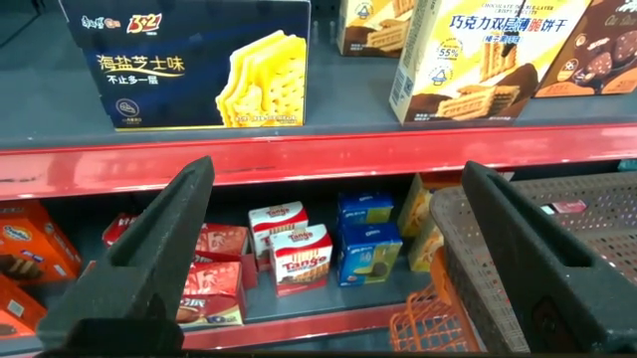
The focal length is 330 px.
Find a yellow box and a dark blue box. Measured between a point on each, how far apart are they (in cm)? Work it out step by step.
Yellow box: pixel (478, 55), depth ≈ 25.9 cm
Dark blue box: pixel (189, 60), depth ≈ 24.3 cm
Gap in the image plane ≈ 22.6 cm
Depth gap = 25.9 - 24.3 = 1.6 cm
Total distance = √(gap in the image plane² + depth gap²) = √(22.6² + 1.6²) = 22.7 cm
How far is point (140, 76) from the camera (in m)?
0.25
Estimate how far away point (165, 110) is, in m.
0.27
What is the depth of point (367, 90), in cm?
35.1
